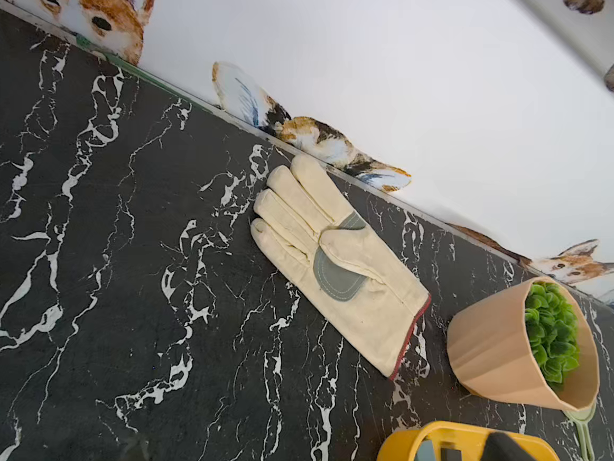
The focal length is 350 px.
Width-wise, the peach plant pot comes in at 166 mm.
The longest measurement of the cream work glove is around 243 mm.
